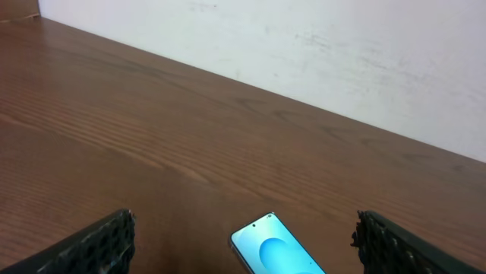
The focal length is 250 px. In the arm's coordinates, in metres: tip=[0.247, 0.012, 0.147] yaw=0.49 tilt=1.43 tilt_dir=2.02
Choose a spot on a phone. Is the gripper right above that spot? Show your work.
Phone: pixel (270, 251)
Going straight down, the gripper lands: below the picture
Error right in the picture ≈ 0.074 m
Error up in the picture ≈ 0.085 m
Picture right, in the arm's axes = (cos(yaw), sin(yaw)) = (cos(0.49), sin(0.49)) = (0.882, 0.471)
Picture up, in the arm's axes = (-sin(yaw), cos(yaw)) = (-0.471, 0.882)
Move = error right × picture right + error up × picture up = 0.074 × (0.882, 0.471) + 0.085 × (-0.471, 0.882) = (0.025, 0.110) m
New position = tip + move = (0.247, 0.012) + (0.025, 0.110) = (0.272, 0.122) m
Distance to move = √(0.025² + 0.110²) = 0.113 m
Lined up (within 0.02 m)? 0.113 ≥ 0.02, so no
